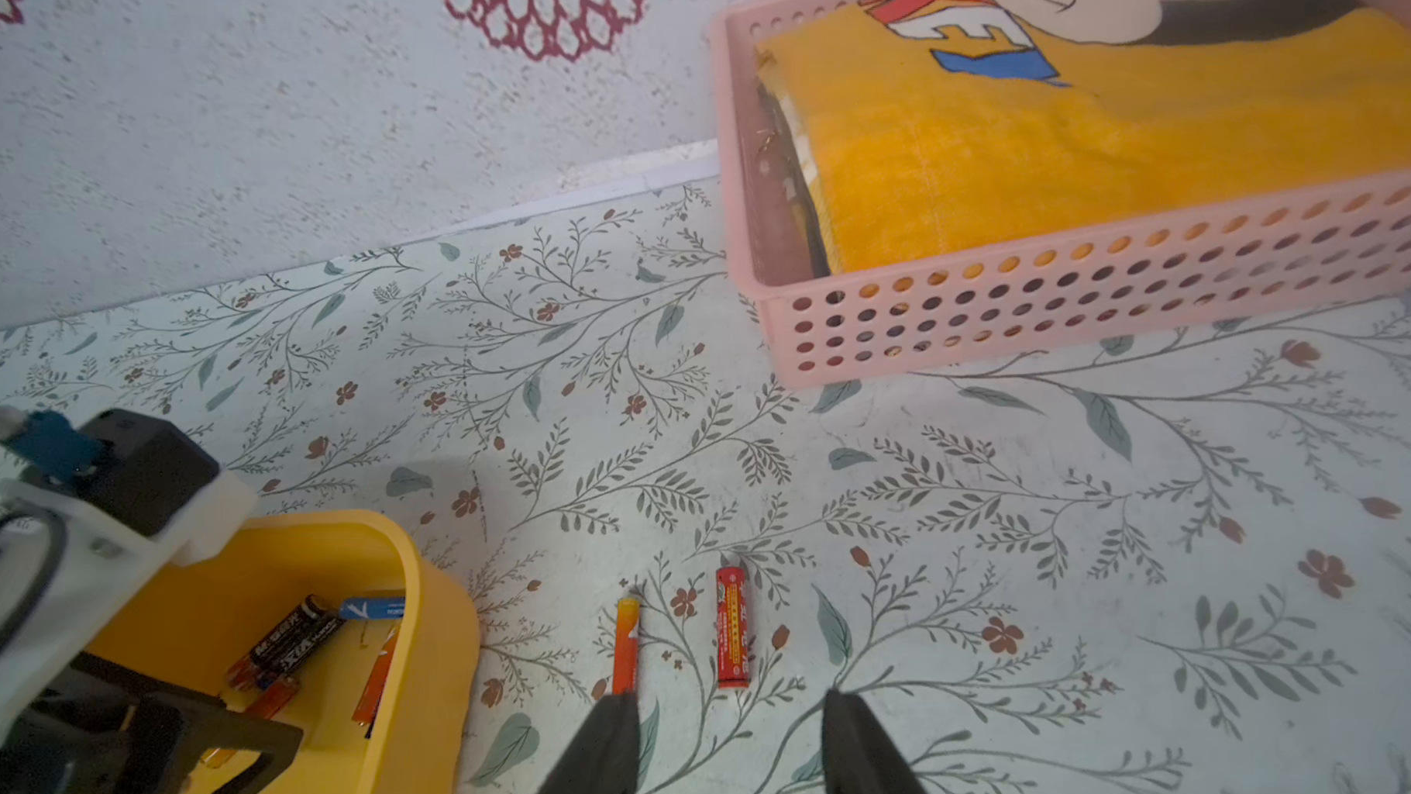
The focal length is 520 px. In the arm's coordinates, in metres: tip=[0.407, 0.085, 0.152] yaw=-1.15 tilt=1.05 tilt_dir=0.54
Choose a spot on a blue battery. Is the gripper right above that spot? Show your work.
Blue battery: at (359, 609)
Going straight down, the gripper lands at: (798, 765)
Gap right in the image ≈ -0.218 m
Gap up in the image ≈ 0.062 m
Image right, in the arm's axes = (cos(yaw), sin(yaw)) = (cos(-1.15), sin(-1.15)) = (0.408, -0.913)
Image up, in the arm's axes = (-sin(yaw), cos(yaw)) = (0.913, 0.408)
Move = gap right · image right + gap up · image up = -0.218 · (0.408, -0.913) + 0.062 · (0.913, 0.408) = (-0.032, 0.224) m
Goal = tip + move = (0.407, 0.085) + (-0.032, 0.224) = (0.375, 0.309) m
Length of the move = √((-0.032)² + 0.224²) = 0.226 m
Lined up (within 0.02 m)? 0.226 ≥ 0.02, so no
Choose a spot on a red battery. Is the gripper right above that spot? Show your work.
Red battery: at (731, 622)
Going straight down, the gripper lands at: (798, 765)
Gap right in the image ≈ -0.025 m
Gap up in the image ≈ 0.050 m
Image right, in the arm's axes = (cos(yaw), sin(yaw)) = (cos(-1.15), sin(-1.15)) = (0.408, -0.913)
Image up, in the arm's axes = (-sin(yaw), cos(yaw)) = (0.913, 0.408)
Move = gap right · image right + gap up · image up = -0.025 · (0.408, -0.913) + 0.050 · (0.913, 0.408) = (0.035, 0.043) m
Goal = tip + move = (0.407, 0.085) + (0.035, 0.043) = (0.442, 0.128) m
Length of the move = √(0.035² + 0.043²) = 0.055 m
Lined up (within 0.02 m)? 0.055 ≥ 0.02, so no
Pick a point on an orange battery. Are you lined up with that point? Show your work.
Orange battery: at (628, 609)
Going straight down, the gripper lands at: (798, 765)
Gap right in the image ≈ -0.075 m
Gap up in the image ≈ 0.059 m
Image right, in the arm's axes = (cos(yaw), sin(yaw)) = (cos(-1.15), sin(-1.15)) = (0.408, -0.913)
Image up, in the arm's axes = (-sin(yaw), cos(yaw)) = (0.913, 0.408)
Move = gap right · image right + gap up · image up = -0.075 · (0.408, -0.913) + 0.059 · (0.913, 0.408) = (0.023, 0.093) m
Goal = tip + move = (0.407, 0.085) + (0.023, 0.093) = (0.430, 0.178) m
Length of the move = √(0.023² + 0.093²) = 0.096 m
Lined up (within 0.02 m)? 0.096 ≥ 0.02, so no
